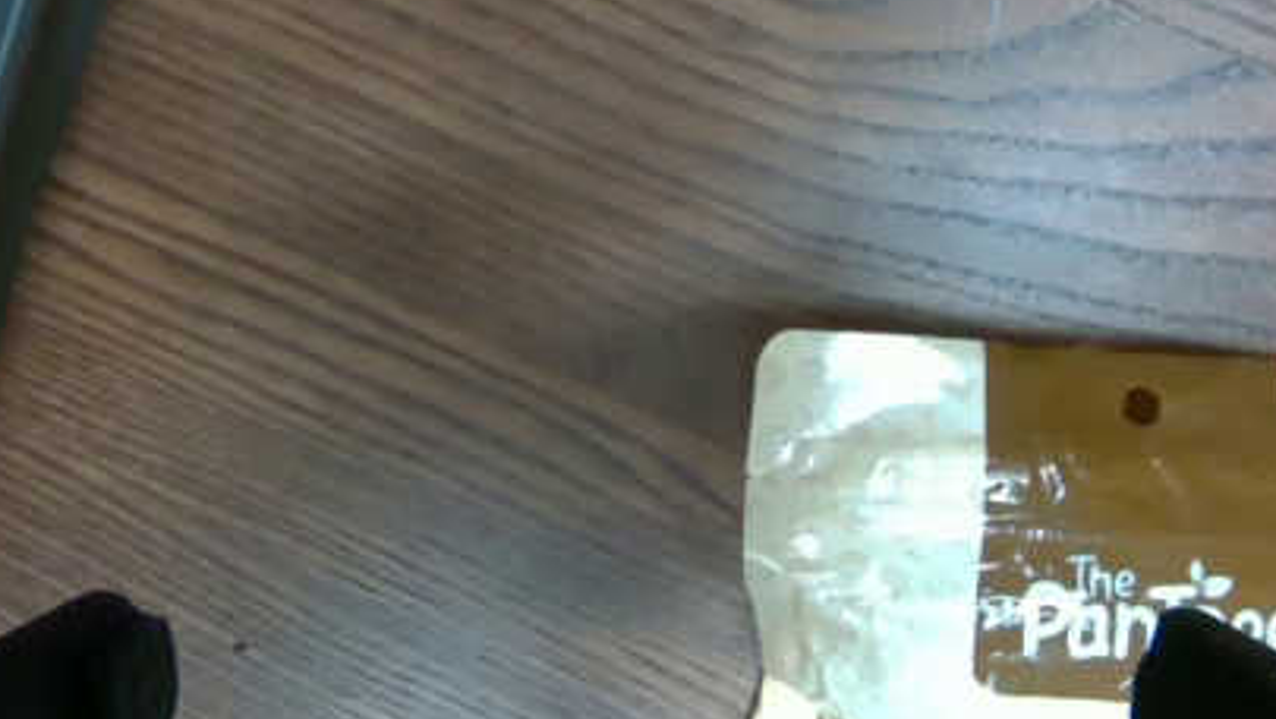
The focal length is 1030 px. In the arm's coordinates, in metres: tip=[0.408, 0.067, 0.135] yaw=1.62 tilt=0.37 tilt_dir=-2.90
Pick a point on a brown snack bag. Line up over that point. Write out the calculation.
Brown snack bag: at (1019, 493)
Spot straight below the gripper: (680, 382)
Offset right in the image ≈ 0.065 m
Offset up in the image ≈ -0.011 m
Image right, in the arm's axes = (cos(yaw), sin(yaw)) = (cos(1.62), sin(1.62)) = (-0.049, 0.999)
Image up, in the arm's axes = (-sin(yaw), cos(yaw)) = (-0.999, -0.049)
Move = offset right × image right + offset up × image up = 0.065 × (-0.049, 0.999) + (-0.011) × (-0.999, -0.049) = (0.008, 0.065) m
Target = tip + move = (0.408, 0.067) + (0.008, 0.065) = (0.416, 0.132) m
Distance to move = √(0.008² + 0.065²) = 0.065 m
Lined up to begin with (within 0.02 m)? 0.065 ≥ 0.02, so no
